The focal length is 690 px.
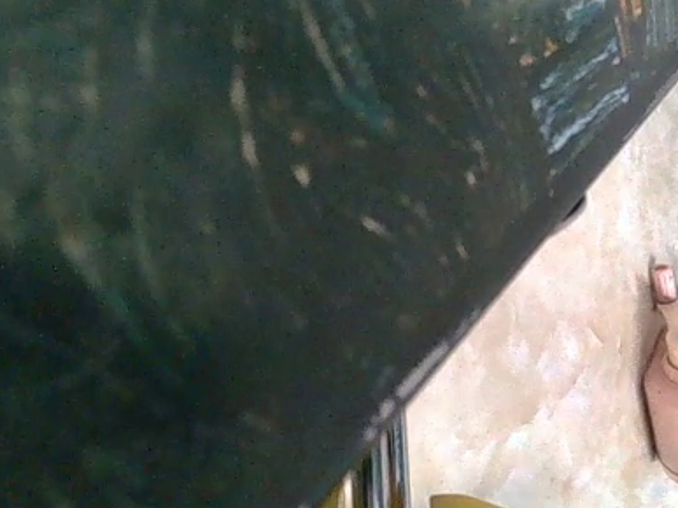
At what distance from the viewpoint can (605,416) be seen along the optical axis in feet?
1.006

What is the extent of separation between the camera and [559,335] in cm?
26.8

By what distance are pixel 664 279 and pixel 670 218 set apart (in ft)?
0.190

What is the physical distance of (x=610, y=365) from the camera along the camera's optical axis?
1.026ft

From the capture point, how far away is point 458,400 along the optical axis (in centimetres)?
20.8

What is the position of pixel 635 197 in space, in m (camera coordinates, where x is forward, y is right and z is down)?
(0.348, 0.154, -0.030)

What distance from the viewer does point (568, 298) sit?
0.910 feet

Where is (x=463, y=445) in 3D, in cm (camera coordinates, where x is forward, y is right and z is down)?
(21.0, 3.9, 5.9)

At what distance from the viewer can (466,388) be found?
8.34 inches

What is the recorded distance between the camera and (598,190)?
0.306 m

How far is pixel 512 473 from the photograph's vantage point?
0.235m

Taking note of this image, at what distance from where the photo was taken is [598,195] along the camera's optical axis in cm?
30.6

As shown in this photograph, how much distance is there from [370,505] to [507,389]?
0.163 m

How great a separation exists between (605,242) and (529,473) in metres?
0.122

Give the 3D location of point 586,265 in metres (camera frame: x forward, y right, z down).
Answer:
(0.292, 0.107, 0.005)

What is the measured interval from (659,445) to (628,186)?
0.137 m
